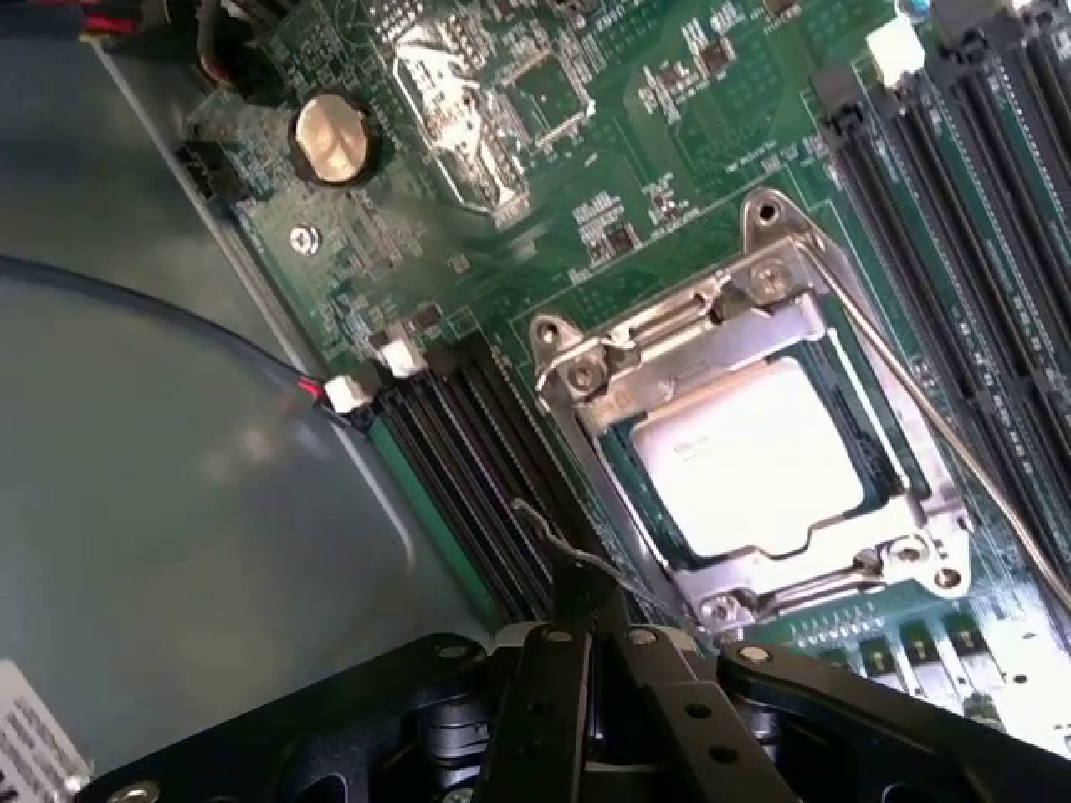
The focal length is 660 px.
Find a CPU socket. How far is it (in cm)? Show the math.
Position in the image: (767, 472)
Opposite edges: (614, 530), (890, 375)
Apparent span = sqrt((890 - 614)^2 + (530 - 375)^2) = 317 px
True span: about 7.5 cm
Distance from the camera = focal length * true span / apparent span = 660 * 7.5 / 317 = 15.6 cm
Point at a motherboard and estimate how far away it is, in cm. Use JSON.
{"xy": [578, 196], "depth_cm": 15.0}
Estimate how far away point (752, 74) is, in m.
0.132
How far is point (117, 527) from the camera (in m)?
0.123
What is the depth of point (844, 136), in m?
0.119
